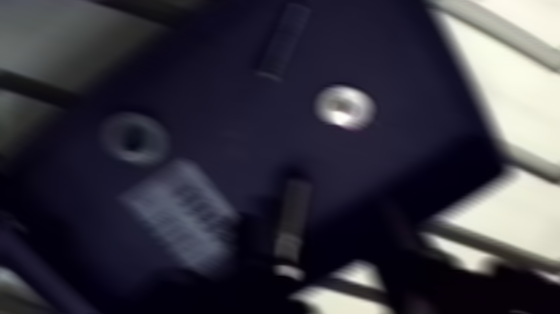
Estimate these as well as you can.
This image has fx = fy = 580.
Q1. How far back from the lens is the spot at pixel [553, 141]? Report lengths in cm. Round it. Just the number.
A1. 26

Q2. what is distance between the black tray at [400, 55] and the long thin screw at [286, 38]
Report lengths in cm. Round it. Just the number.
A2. 5

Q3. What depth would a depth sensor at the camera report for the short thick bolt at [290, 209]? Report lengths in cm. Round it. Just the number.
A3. 25

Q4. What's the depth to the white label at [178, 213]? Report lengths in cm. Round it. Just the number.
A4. 26

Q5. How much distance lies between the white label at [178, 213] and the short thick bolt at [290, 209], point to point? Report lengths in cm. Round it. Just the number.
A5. 5

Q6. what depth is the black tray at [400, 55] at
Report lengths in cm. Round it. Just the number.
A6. 23

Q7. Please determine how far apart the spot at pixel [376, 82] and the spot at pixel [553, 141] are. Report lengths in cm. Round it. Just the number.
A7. 10

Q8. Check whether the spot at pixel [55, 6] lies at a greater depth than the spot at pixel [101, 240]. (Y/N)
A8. N.

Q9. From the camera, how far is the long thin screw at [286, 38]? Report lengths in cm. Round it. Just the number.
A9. 22

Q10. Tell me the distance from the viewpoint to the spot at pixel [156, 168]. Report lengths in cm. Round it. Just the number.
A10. 25

